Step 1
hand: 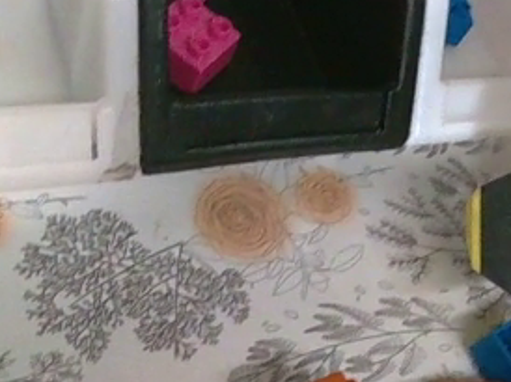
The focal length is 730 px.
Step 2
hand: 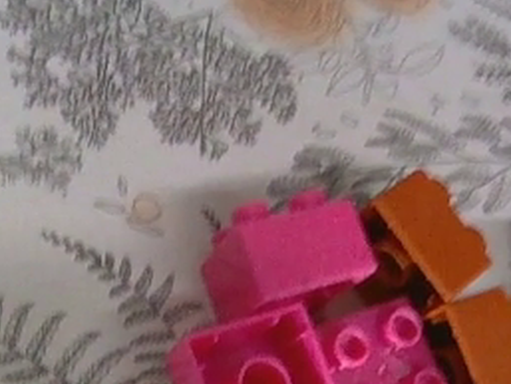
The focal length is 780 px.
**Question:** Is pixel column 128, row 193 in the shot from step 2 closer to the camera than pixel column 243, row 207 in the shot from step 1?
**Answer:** yes

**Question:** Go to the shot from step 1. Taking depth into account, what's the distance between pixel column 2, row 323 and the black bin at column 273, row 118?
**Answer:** ~12.5 cm

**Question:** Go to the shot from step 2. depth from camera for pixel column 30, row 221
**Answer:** ~19.4 cm

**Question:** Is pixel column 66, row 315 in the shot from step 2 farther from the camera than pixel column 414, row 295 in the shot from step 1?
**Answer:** no

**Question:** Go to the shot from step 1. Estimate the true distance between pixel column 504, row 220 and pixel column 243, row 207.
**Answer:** ~10.8 cm

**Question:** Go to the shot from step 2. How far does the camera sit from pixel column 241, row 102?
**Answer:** ~23.1 cm

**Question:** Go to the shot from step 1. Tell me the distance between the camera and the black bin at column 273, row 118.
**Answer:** ~29.2 cm

